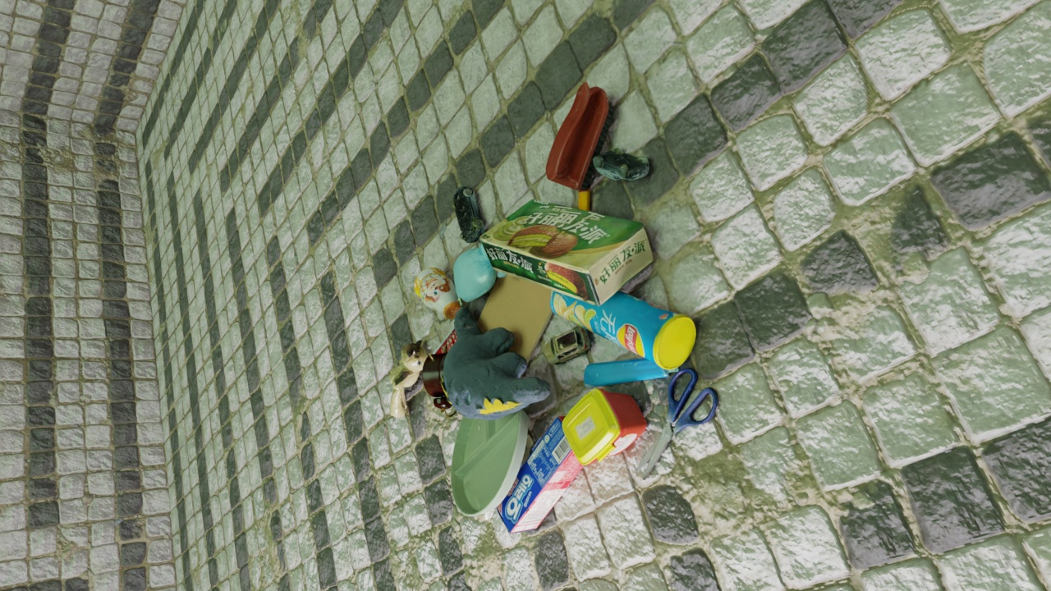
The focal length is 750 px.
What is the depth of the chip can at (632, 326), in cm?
100.3
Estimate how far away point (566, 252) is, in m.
1.023
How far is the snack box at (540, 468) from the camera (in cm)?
110.7
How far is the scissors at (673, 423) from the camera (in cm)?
95.8
